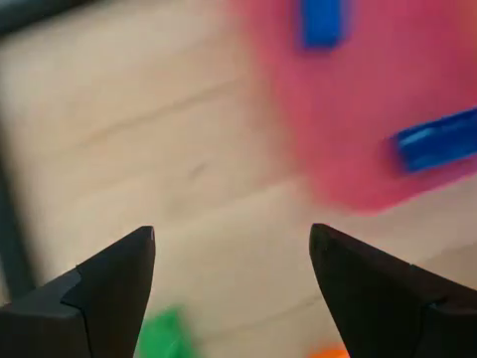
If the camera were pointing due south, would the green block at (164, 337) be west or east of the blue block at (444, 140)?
east
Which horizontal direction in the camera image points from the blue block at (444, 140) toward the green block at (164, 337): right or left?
left
